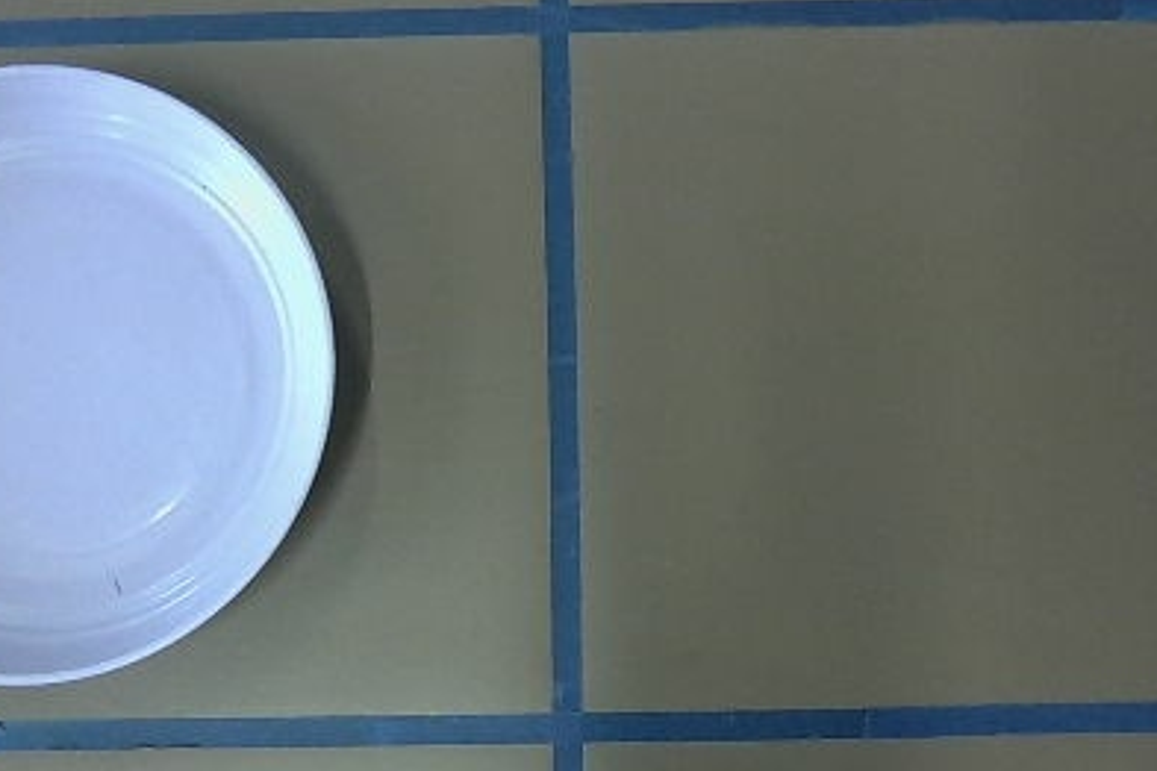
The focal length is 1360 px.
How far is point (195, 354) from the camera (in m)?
0.454
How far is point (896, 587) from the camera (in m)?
0.446
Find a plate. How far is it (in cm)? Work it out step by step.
Location: (30, 354)
Opposite edges: (26, 69), (26, 684)
Size in pixels = 684 - 69 = 615 px
Physical size: about 19.8 cm
Depth = focal length * physical size / size in pixels = 1360 * 19.8 / 615 = 43.8 cm
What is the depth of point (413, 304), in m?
0.456
